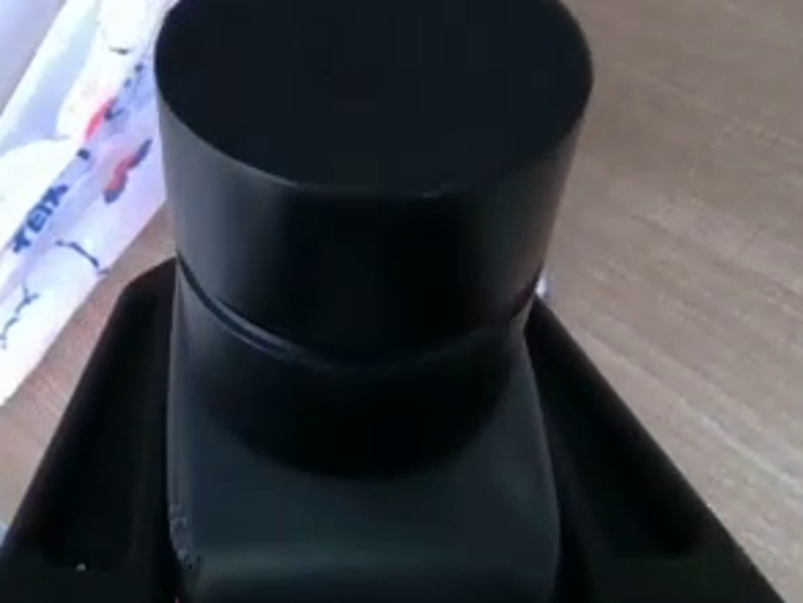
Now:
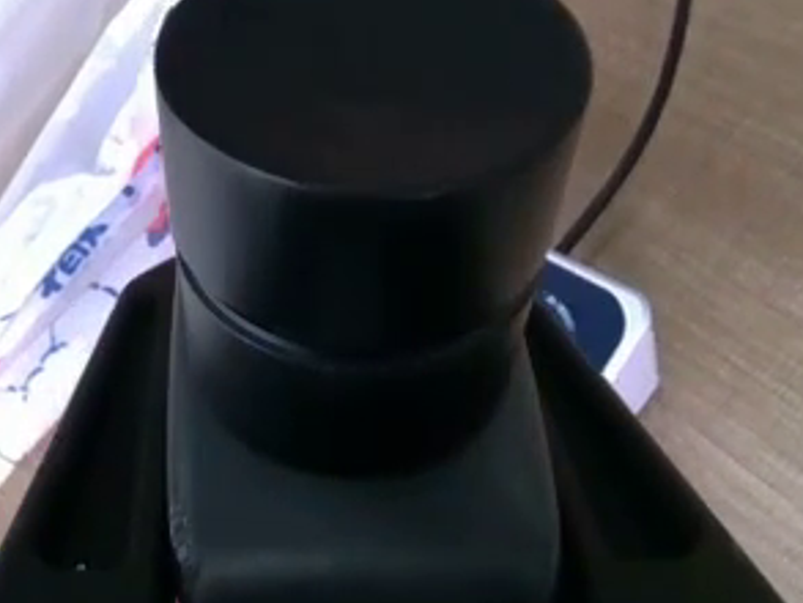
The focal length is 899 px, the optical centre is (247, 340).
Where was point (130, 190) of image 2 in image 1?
[85, 153]
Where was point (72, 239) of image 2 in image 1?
[37, 199]
